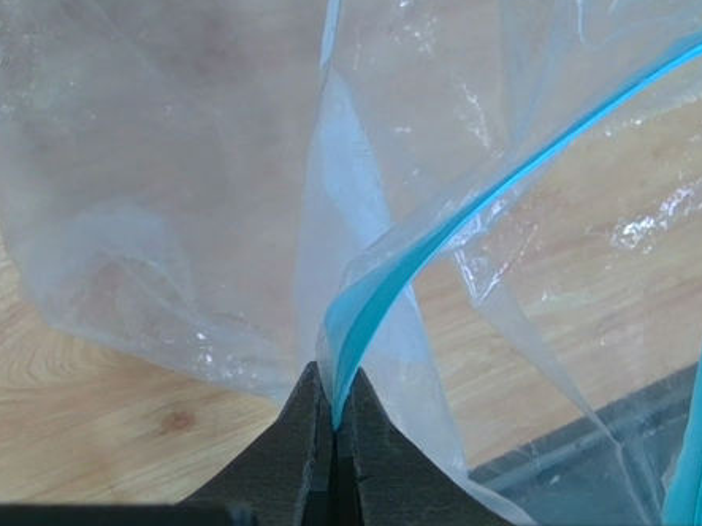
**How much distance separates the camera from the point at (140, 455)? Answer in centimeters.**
Approximately 31.8cm.

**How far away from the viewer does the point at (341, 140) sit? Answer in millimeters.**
Roughly 298mm from the viewpoint.

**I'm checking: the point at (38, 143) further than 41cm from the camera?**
no

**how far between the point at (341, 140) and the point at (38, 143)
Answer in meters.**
That's roughly 0.121m.

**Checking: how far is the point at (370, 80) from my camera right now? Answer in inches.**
Looks like 11.6in.

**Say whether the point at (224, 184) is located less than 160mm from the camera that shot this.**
no

